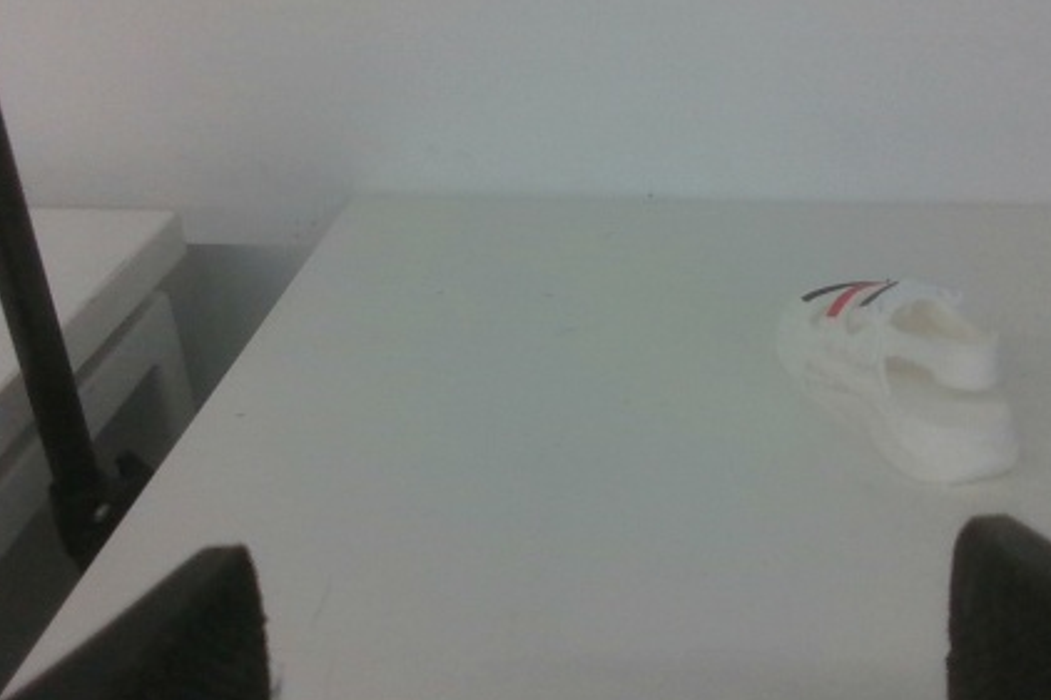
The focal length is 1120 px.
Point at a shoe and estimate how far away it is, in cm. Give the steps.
Position in the image: (900, 372)
Opposite edges: (813, 289), (1016, 457)
Apparent size = √((1016 - 813)² + (457 - 289)²) = 264 px
True size ≈ 10.2 cm
Distance from the camera = focal length · true size / apparent size = 1120 · 10.2 / 264 = 43.3 cm
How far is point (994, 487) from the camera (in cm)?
39.7
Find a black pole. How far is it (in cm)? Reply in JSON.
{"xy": [8, 225], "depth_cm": 42.7}
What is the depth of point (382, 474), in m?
0.41
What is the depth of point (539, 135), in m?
0.63
